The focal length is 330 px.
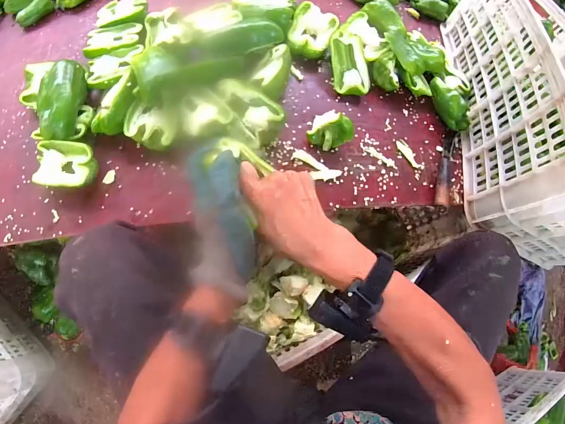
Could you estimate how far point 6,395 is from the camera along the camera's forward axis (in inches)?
16.81

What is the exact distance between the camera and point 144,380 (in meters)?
0.275

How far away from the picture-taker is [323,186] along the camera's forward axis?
18.80 inches

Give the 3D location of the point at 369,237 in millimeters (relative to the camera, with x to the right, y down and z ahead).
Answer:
(204, 53, 745)

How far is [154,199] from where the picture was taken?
0.439m

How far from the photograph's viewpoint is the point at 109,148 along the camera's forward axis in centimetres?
44.3

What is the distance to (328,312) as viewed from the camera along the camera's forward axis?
0.337 m

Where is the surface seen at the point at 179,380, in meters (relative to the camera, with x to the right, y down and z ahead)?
(-0.094, 0.161, 0.275)

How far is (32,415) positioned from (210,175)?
83.8cm

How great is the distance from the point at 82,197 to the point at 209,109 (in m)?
0.226

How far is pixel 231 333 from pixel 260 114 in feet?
0.945

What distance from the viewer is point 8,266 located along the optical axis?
0.669 m

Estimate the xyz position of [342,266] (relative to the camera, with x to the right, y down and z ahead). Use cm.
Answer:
(5.8, 4.9, 30.5)

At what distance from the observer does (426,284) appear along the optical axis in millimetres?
488

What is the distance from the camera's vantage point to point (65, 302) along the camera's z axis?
293 mm
